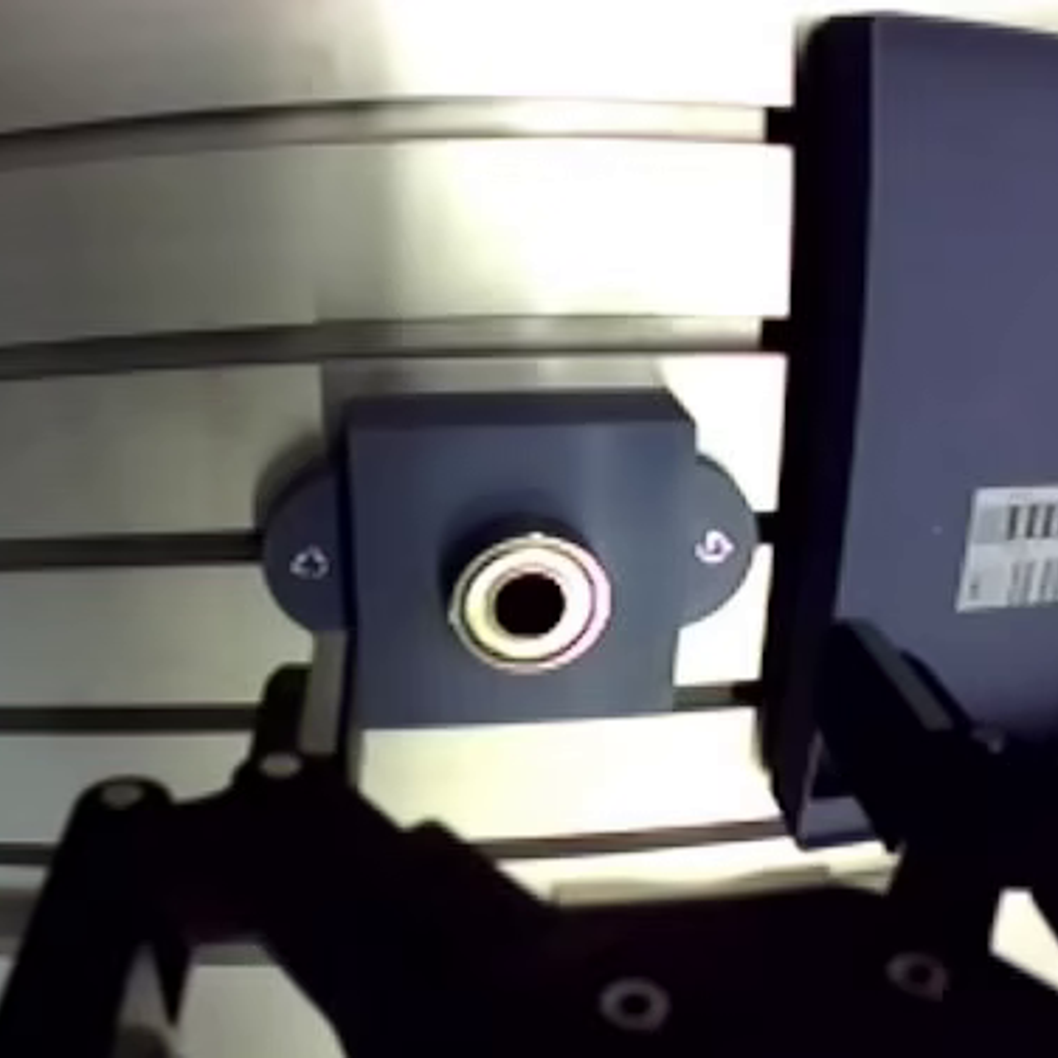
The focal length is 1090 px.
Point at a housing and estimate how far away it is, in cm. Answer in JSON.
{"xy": [510, 465], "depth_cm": 22.7}
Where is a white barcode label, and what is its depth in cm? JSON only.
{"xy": [1050, 544], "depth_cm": 25.9}
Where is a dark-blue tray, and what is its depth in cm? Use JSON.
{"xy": [1022, 308], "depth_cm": 23.2}
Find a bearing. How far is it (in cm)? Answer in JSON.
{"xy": [524, 603], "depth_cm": 23.7}
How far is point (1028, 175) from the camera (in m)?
0.22
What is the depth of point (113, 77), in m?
0.21
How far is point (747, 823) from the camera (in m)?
0.31
